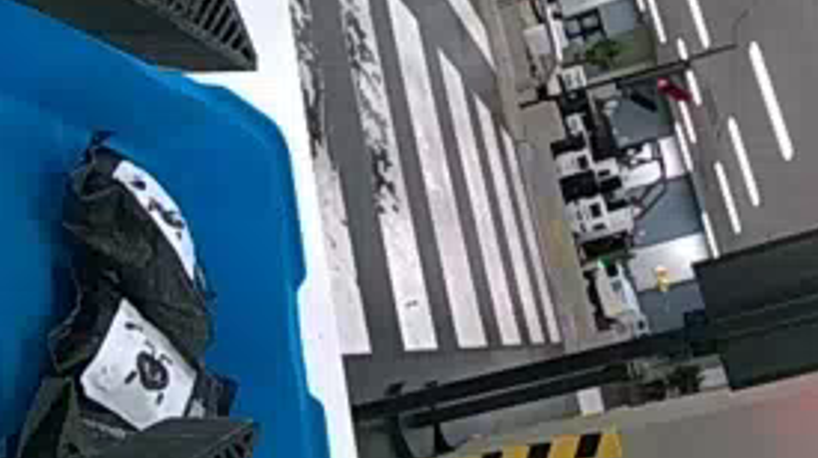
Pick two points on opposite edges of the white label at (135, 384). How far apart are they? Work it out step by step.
Physical size ≈ 4.4 cm
Edges: (118, 412), (165, 339)
Size in the image = √((165 - 118)² + (412 - 339)²) = 87 px
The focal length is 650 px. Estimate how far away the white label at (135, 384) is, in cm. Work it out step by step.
Distance = focal length · physical size / size in the image = 650 · 4.4 / 87 = 32.9 cm
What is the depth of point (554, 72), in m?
7.909
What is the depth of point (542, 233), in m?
7.320
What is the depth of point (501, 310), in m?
4.530
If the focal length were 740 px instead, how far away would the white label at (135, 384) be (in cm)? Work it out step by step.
Distance = focal length · physical size / size in the image = 740 · 4.4 / 87 = 37.4 cm
